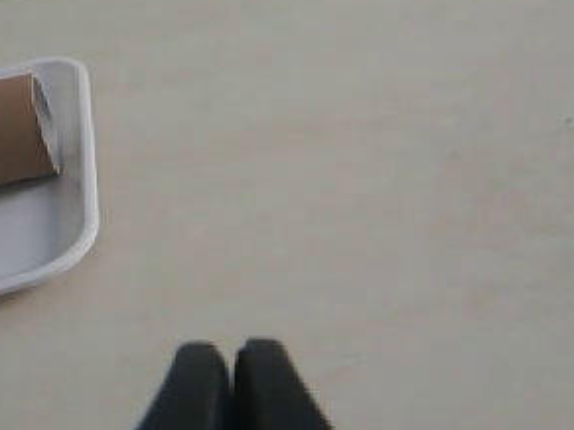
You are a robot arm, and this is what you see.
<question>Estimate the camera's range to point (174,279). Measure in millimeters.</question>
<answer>416 mm</answer>
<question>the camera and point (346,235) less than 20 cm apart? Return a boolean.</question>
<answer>false</answer>
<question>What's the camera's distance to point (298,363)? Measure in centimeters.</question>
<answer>36.8 cm</answer>
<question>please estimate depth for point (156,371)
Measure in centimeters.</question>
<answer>37.7 cm</answer>
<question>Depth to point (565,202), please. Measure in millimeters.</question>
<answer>418 mm</answer>
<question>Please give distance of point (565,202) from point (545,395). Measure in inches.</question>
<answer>4.1 in</answer>
